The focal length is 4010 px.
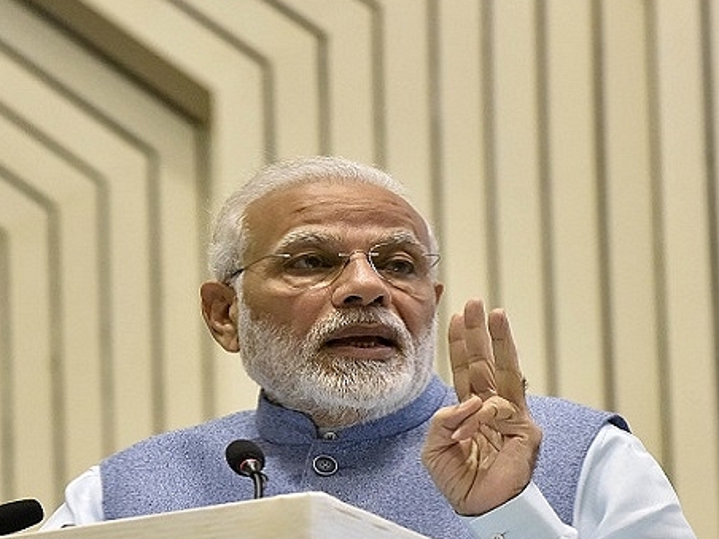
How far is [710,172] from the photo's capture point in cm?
817

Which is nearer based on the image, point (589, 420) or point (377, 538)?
point (377, 538)

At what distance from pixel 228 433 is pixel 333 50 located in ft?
6.93

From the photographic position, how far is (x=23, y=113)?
908cm

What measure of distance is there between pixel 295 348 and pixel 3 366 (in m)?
2.39

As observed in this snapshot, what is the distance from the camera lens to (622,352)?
323 inches

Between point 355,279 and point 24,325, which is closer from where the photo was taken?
point 355,279

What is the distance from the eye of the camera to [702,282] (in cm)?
809

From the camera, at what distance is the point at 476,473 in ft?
17.5

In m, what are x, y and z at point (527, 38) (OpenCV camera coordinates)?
(0.36, -0.49, 8.52)

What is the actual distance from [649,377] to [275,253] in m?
1.66

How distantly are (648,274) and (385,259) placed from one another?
68.4 inches

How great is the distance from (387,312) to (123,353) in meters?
2.49

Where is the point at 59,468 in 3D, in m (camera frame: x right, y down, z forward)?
(-0.66, 0.44, 8.78)

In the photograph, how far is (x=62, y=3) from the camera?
9106 millimetres

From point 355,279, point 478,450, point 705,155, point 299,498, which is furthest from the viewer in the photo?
point 705,155

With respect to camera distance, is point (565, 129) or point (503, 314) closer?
point (503, 314)

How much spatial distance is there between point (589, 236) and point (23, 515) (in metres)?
3.66

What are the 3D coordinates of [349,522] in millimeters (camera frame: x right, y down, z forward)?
(-9, 230, 3641)

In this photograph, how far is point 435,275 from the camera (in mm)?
6779

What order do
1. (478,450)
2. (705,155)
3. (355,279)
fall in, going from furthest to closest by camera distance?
(705,155)
(355,279)
(478,450)

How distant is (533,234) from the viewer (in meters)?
8.40

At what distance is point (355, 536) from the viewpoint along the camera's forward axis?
3658 millimetres
